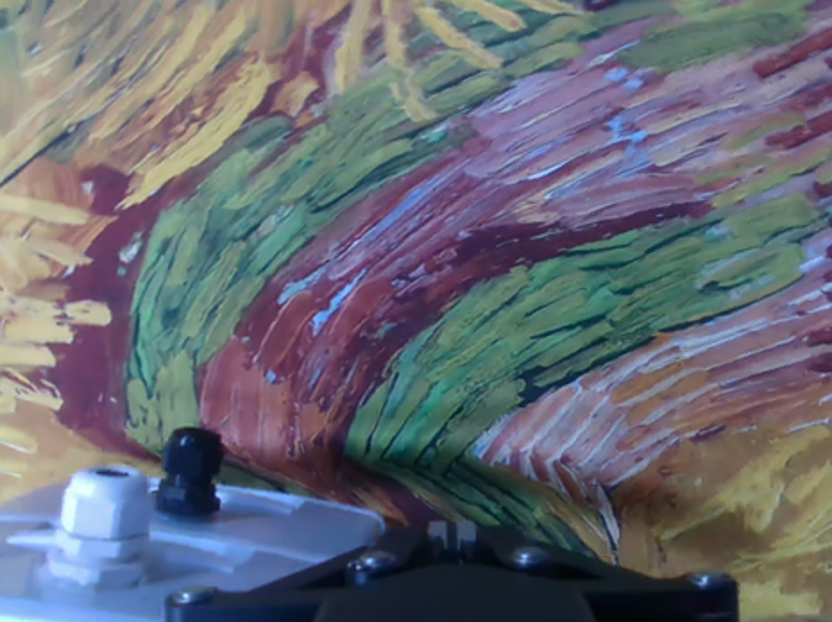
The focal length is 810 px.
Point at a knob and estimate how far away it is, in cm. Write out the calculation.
Position in the image: (194, 453)
Edges: (186, 516), (193, 430)
Size in the image = sqrt((193 - 186)**2 + (516 - 430)**2) = 86 px
Physical size ~ 3.6 cm
Distance = focal length * physical size / size in the image = 810 * 3.6 / 86 = 33.9 cm
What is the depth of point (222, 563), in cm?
29.7
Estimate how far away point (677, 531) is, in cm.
42.3
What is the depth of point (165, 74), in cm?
43.3
